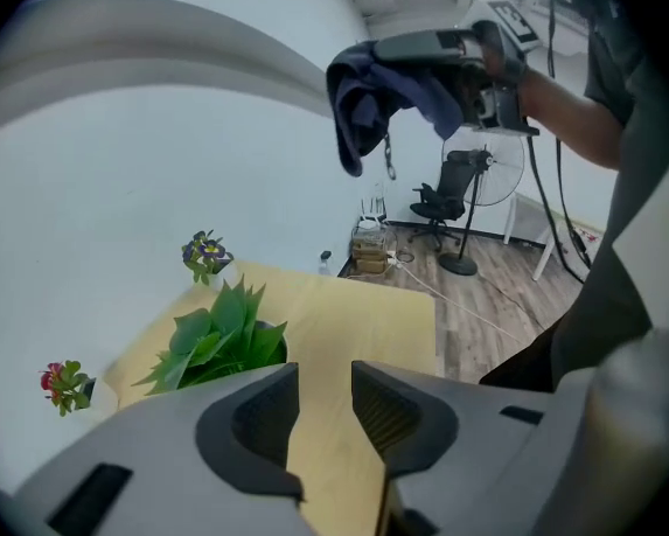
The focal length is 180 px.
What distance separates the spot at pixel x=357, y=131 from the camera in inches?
~6.1 in.
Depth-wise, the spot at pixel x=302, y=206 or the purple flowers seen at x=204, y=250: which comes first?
The purple flowers seen at x=204, y=250.
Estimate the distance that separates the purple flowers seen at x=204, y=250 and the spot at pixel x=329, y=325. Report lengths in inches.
~12.7 in.
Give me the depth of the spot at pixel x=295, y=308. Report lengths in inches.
~13.7 in.
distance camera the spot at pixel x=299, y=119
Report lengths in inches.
~30.5 in.
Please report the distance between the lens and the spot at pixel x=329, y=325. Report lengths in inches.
~12.2 in.
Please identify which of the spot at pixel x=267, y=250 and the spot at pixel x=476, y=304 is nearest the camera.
The spot at pixel x=267, y=250.
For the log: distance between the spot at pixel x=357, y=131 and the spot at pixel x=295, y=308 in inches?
~12.3 in.
